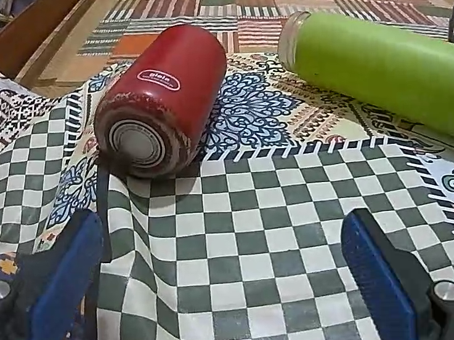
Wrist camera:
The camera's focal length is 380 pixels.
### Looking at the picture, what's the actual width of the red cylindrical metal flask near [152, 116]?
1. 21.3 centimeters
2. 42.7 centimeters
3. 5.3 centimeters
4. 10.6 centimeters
3

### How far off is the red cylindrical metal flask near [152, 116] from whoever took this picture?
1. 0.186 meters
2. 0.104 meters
1

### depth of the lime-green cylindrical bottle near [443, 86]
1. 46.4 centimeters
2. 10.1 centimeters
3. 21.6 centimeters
3

